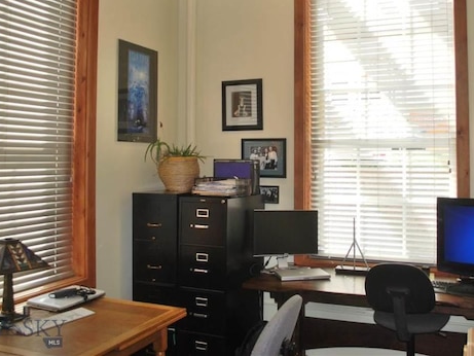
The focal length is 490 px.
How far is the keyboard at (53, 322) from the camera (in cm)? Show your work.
Edge pixels: (13, 330), (94, 312)
True size ~ 37.3 cm
Apparent size = sqrt((94 - 13)**2 + (330 - 312)**2) = 83 px
Depth = focal length * true size / apparent size = 490 * 37.3 / 83 = 220.2 cm
